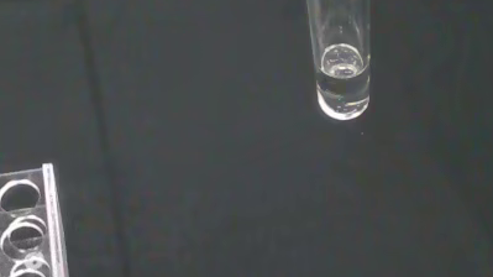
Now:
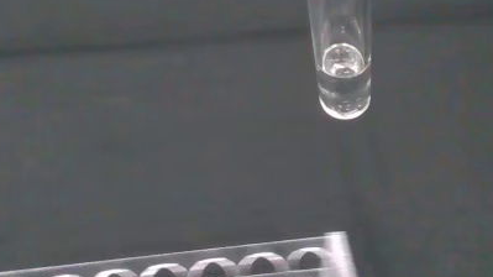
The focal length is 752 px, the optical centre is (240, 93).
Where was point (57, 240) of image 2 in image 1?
out of view
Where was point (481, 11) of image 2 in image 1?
out of view
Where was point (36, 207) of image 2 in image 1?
out of view
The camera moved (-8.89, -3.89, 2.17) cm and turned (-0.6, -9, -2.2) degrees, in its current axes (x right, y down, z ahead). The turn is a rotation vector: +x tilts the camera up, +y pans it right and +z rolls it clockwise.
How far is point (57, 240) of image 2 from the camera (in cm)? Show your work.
Match in image 1: out of view, so can't triangulate
Depth ≈ 45.1 cm
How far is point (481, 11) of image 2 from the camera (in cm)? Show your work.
Match in image 1: out of view, so can't triangulate
Depth ≈ 57.5 cm
